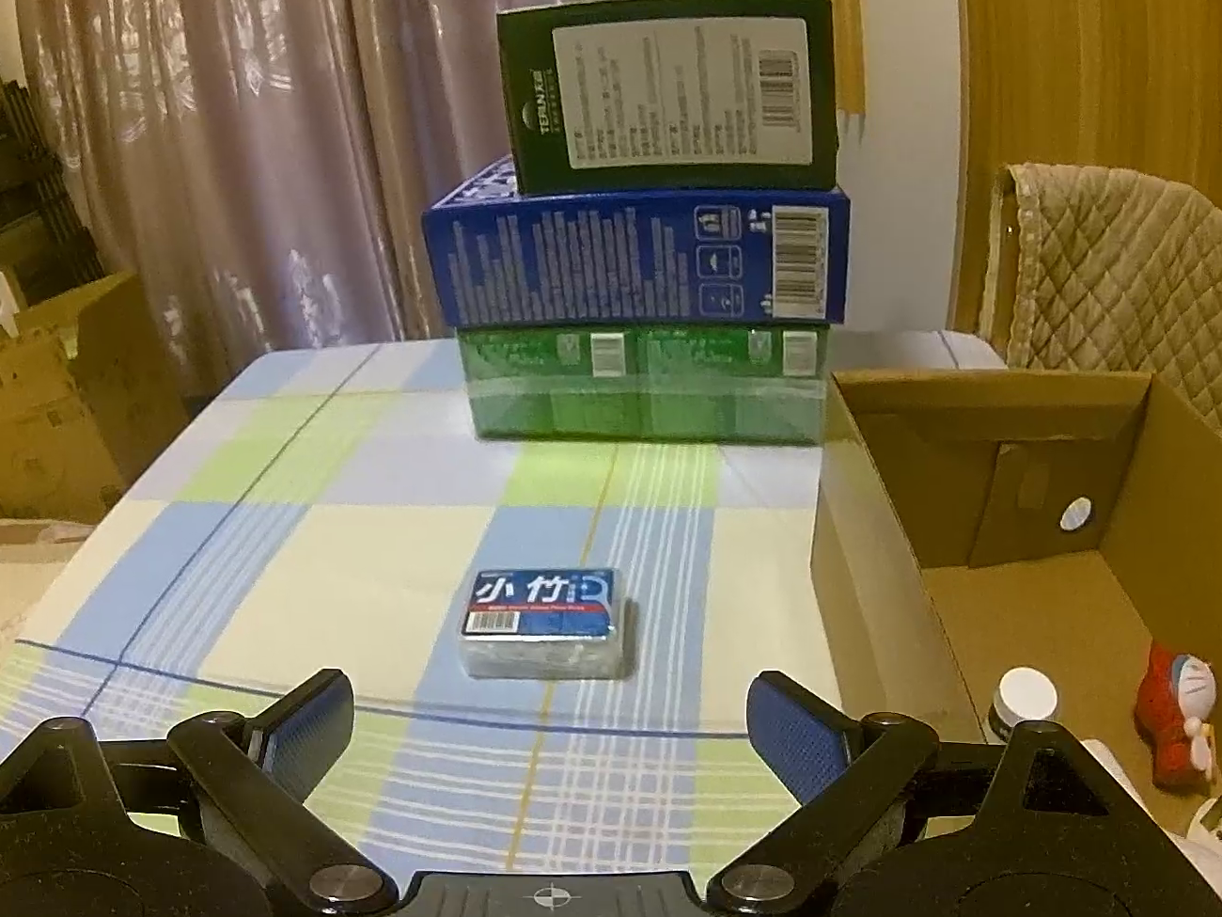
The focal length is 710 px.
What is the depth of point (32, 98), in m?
1.288
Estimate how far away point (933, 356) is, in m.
0.576
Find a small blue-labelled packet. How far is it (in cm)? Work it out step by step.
Pixel: (529, 623)
Opposite edges: (460, 624), (621, 622)
Span in the image = √((621 - 460)² + (624 - 622)²) = 161 px
True span ≈ 8.1 cm
Depth = focal length × true span / span in the image = 710 × 8.1 / 161 = 35.7 cm
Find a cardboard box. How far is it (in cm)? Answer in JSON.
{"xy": [70, 410], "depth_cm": 97.9}
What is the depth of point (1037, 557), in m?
0.359
